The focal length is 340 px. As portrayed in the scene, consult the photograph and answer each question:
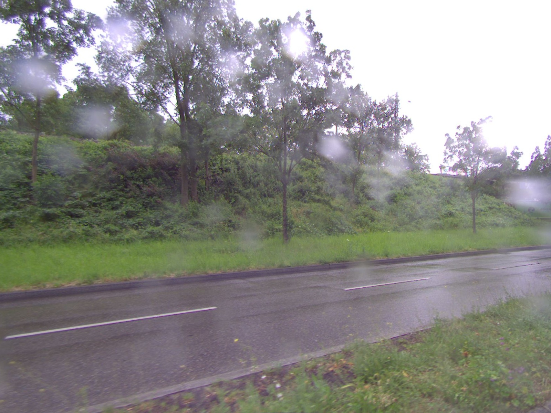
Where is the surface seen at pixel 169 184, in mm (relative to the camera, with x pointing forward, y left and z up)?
(20824, 6392, 1265)

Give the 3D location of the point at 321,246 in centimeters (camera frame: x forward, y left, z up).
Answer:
(1404, -191, -161)

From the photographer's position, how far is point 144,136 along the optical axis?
47.4 metres

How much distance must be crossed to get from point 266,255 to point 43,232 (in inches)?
345

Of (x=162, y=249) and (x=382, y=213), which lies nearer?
(x=162, y=249)

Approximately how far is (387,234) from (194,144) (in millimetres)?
11097

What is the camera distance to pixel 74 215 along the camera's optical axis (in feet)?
51.7

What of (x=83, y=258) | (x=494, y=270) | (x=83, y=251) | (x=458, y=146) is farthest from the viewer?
(x=458, y=146)

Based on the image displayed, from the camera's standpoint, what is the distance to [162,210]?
1755 centimetres

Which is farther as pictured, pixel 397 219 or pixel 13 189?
pixel 397 219

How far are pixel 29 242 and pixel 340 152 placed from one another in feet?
38.8

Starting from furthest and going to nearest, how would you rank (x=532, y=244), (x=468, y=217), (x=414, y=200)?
1. (x=414, y=200)
2. (x=468, y=217)
3. (x=532, y=244)

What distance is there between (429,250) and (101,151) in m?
19.3

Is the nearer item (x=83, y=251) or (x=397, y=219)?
(x=83, y=251)

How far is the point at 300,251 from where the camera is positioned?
12.7 metres

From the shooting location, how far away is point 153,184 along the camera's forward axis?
18436 mm

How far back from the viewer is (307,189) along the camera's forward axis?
2387cm

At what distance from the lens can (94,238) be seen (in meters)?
13.9

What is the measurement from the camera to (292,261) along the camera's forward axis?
1074 centimetres

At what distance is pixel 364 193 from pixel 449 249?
13.5m

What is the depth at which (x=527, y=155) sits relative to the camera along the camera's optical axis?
1239 inches

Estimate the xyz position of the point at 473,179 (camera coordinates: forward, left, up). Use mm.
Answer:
(22441, -13417, 1770)

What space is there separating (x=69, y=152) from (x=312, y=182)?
1543cm
